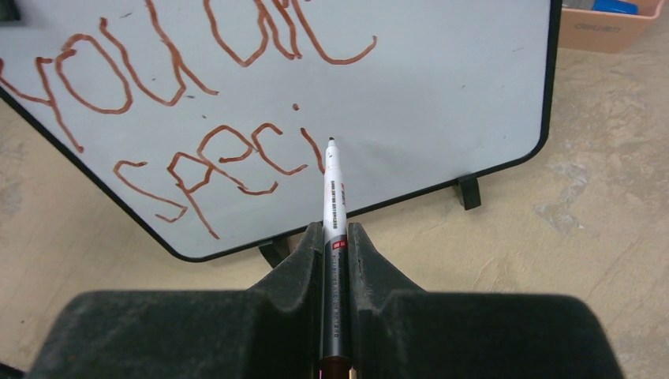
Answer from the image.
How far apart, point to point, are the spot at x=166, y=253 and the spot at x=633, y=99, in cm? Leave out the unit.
42.0
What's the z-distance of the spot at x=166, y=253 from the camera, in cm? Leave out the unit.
31.7
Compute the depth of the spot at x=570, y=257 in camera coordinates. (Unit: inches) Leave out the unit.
10.1
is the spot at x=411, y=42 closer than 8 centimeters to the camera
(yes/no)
No
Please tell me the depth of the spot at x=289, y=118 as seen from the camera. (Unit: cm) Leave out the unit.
20.8
